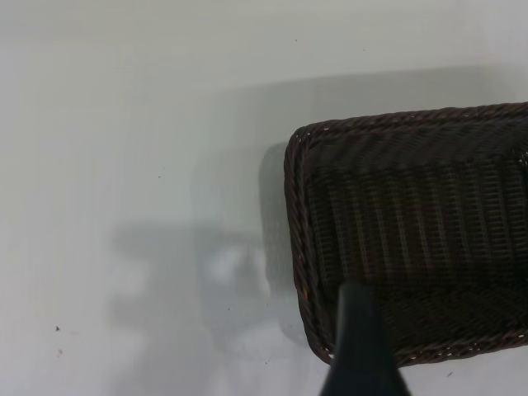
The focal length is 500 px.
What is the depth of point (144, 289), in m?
0.48
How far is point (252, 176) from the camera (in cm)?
51.0
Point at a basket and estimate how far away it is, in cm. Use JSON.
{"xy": [407, 202], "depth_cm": 51.4}
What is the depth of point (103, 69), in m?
0.50
